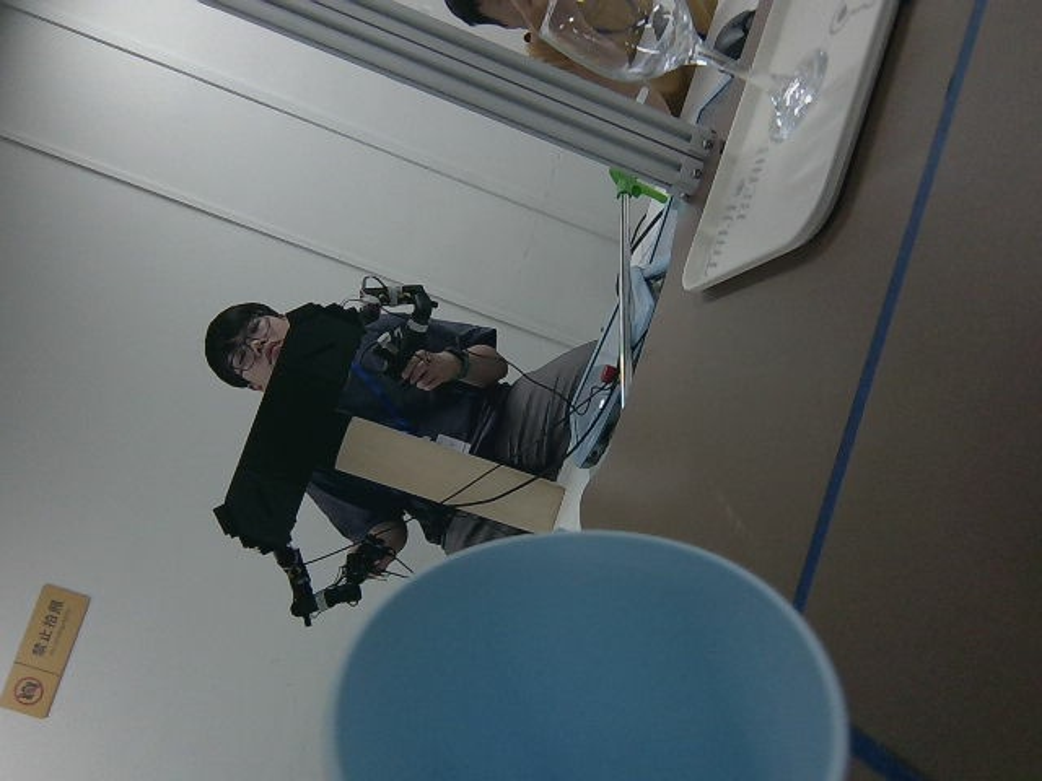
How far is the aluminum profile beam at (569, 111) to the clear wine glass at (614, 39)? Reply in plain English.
roughly 0.204m

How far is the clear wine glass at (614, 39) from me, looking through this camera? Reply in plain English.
It's roughly 0.520m from the lens.

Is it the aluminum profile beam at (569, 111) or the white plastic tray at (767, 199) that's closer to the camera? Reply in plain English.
The white plastic tray is nearer.

